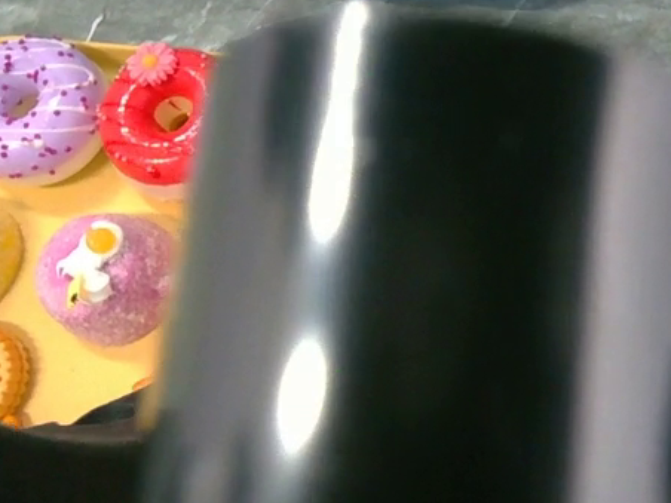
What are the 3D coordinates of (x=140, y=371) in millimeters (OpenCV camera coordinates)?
(-79, 49, 285)

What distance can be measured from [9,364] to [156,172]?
9.8 cm

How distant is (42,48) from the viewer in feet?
0.986

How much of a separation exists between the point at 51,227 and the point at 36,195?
0.060 feet

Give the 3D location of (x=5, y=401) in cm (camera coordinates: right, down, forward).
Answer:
(-13.1, 6.0, 28.4)

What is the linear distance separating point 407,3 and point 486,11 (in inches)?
1.52

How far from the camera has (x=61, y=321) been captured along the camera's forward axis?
273 millimetres

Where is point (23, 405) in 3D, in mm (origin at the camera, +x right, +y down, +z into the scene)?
(-128, 64, 292)

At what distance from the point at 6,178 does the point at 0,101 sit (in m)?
0.036

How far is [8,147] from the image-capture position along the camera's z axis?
290mm

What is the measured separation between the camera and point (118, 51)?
1.044ft

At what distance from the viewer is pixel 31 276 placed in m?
0.308

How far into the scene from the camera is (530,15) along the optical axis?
11.66 inches

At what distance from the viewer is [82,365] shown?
0.291 meters

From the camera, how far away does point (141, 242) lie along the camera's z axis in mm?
274

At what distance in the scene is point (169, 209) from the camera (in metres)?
0.301

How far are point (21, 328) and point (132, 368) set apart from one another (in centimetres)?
5.5
